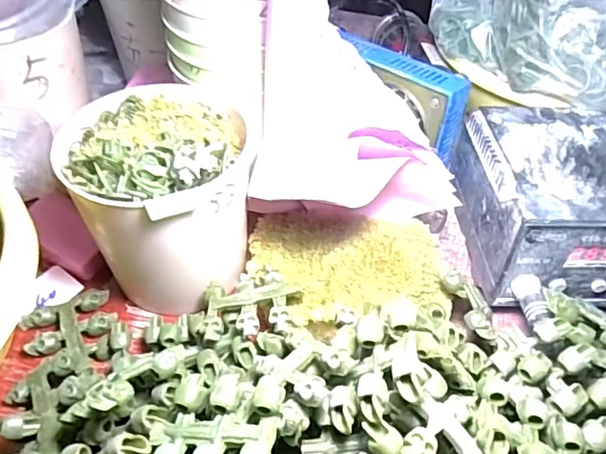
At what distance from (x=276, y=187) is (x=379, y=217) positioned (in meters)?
0.096

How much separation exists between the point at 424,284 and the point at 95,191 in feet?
0.698

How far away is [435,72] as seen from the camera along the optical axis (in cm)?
42.2

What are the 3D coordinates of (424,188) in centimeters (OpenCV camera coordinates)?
(8.2, -2.6, 35.7)

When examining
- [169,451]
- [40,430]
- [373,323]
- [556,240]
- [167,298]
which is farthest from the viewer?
[167,298]

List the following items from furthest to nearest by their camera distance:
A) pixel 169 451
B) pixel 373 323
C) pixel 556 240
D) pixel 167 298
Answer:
pixel 167 298 > pixel 556 240 > pixel 373 323 > pixel 169 451

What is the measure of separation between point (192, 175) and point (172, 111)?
6.3cm

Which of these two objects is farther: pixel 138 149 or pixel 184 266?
pixel 184 266

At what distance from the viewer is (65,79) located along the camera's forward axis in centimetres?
43.9

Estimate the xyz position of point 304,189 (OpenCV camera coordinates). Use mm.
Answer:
(1, -24, 332)

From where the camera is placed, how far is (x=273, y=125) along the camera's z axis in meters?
0.341

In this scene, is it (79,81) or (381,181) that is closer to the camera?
(381,181)

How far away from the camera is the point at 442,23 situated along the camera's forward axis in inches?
18.45

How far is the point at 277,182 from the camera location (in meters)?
0.333

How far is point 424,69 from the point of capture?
16.70 inches

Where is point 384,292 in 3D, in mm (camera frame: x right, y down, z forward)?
(53, 42, 345)

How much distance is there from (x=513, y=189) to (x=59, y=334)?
0.314 meters

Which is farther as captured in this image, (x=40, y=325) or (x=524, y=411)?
(x=40, y=325)

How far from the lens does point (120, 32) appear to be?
48.2 cm

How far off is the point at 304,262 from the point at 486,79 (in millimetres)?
243

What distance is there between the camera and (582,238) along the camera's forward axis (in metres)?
0.331

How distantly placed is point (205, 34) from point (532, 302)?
0.270 m

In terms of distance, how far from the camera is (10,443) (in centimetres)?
28.7
